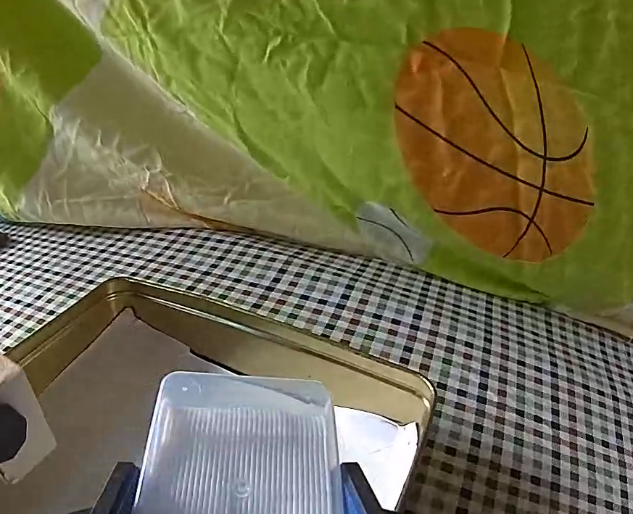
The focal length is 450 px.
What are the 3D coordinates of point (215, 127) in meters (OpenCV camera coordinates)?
(-0.076, -0.106, 0.344)

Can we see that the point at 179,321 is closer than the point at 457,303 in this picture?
Yes

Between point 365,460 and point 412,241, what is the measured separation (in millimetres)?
195

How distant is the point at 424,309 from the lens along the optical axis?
1.091ft

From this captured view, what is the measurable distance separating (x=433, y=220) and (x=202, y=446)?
0.260 m

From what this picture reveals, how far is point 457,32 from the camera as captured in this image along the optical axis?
0.840 ft

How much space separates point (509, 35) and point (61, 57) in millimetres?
360

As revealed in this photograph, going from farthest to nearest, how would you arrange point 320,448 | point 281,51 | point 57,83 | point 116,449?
point 57,83 > point 281,51 > point 116,449 > point 320,448

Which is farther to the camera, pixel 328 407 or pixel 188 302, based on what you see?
pixel 188 302

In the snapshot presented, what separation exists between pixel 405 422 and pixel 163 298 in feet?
0.500

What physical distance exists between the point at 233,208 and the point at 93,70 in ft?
0.599

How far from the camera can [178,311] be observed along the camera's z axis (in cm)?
24.9

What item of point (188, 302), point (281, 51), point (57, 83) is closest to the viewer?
point (188, 302)

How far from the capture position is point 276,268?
1.197 ft

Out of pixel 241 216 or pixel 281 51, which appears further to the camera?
pixel 241 216

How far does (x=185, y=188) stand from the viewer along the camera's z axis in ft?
1.267

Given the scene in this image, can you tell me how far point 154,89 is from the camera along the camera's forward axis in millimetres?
337

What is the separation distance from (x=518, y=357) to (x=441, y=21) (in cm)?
23.3

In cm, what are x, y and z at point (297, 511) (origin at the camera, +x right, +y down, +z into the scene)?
(-0.3, 6.1, 9.5)

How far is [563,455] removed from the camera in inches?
8.73

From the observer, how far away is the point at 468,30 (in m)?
0.254

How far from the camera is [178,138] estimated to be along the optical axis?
36.0cm

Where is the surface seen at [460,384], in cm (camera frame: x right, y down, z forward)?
(9.4, 7.7, 26.8)
